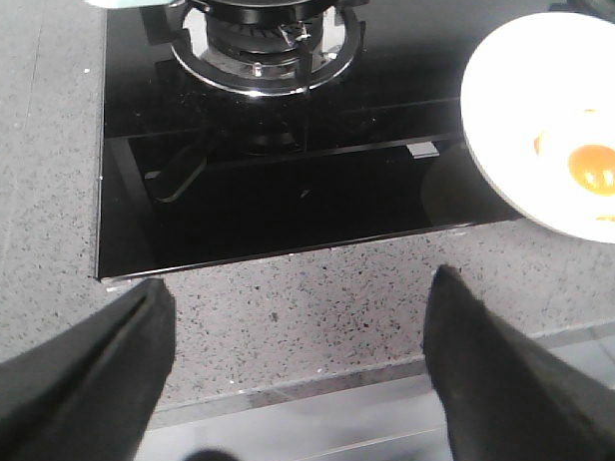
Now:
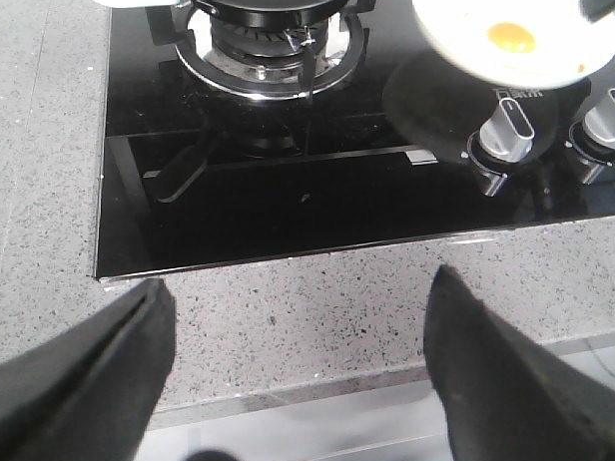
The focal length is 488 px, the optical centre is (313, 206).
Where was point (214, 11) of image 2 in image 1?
[208, 9]
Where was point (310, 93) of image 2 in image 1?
[308, 88]
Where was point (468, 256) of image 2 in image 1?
[470, 248]
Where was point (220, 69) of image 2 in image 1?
[216, 67]
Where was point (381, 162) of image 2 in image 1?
[380, 155]
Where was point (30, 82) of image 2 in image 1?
[28, 85]
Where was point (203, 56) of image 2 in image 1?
[199, 54]
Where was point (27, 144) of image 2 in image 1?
[26, 147]
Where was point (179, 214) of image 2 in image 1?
[179, 213]
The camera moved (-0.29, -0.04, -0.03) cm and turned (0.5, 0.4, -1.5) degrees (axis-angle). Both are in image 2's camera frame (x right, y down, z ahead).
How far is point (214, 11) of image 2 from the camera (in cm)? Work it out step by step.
Match in image 1: (208, 9)
Lens distortion: small
Without the rotation = (208, 9) rotated by (-0.5, -0.4, 1.5) degrees = (210, 11)
Parallax in x = 210 − 214 = -4 px, too small to triangulate
Depth by eye ≈ 37.0 cm
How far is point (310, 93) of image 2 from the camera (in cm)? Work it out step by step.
Match in image 1: (308, 88)
Lens distortion: small
Without the rotation = (308, 88) rotated by (-0.5, -0.4, 1.5) degrees = (308, 92)
Parallax in x = 308 − 310 = -2 px, too small to triangulate
Depth by eye ≈ 42.6 cm
